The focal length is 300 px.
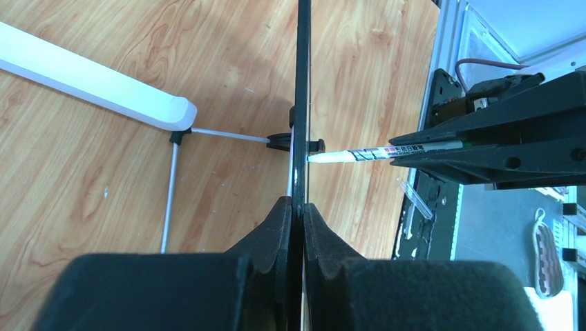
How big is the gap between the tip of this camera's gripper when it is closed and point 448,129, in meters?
0.137

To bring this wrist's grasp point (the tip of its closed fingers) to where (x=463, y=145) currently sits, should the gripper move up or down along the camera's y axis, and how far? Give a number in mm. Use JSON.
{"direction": "up", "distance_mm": 36}

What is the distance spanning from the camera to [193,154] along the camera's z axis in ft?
0.993

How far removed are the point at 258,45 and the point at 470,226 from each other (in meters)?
0.459

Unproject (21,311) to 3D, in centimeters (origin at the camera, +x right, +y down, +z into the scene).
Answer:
(-21.0, 10.8, 22.4)

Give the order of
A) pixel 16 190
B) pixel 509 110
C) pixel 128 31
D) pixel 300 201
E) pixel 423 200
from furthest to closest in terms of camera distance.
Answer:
1. pixel 423 200
2. pixel 128 31
3. pixel 16 190
4. pixel 509 110
5. pixel 300 201

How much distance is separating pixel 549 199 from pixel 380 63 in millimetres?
568

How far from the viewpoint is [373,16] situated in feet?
1.541

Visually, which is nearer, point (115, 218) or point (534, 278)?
point (115, 218)

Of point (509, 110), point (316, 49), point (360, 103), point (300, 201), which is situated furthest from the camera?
point (360, 103)

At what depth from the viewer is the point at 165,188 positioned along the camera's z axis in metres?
0.286

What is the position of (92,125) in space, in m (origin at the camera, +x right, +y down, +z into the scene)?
(-0.183, -0.038, 0.263)

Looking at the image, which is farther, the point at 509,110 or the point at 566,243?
the point at 566,243

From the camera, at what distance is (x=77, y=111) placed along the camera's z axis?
25.9cm

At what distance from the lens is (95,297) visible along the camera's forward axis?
30 mm

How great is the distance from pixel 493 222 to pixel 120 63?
0.640 metres

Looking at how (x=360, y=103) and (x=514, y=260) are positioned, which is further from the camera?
(x=514, y=260)

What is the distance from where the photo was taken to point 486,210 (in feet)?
1.809

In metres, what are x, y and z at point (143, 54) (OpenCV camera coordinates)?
(-0.153, -0.113, 0.292)

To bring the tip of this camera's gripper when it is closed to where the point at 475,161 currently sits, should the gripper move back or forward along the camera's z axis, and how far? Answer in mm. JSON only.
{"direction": "forward", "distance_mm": 56}

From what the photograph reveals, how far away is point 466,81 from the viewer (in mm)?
583

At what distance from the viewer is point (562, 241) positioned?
700mm

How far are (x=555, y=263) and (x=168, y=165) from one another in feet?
2.701

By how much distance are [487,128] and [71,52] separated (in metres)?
0.331

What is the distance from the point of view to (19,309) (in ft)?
0.734

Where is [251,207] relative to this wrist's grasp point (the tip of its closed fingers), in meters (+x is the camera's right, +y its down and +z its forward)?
(-0.050, 0.024, 0.177)

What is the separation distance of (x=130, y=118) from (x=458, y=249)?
0.508 meters
